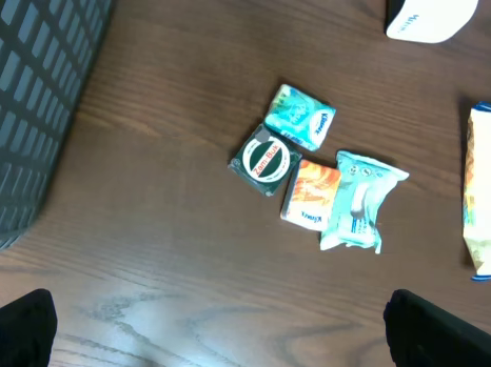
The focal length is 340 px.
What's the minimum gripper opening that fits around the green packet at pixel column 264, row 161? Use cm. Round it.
6 cm wide.
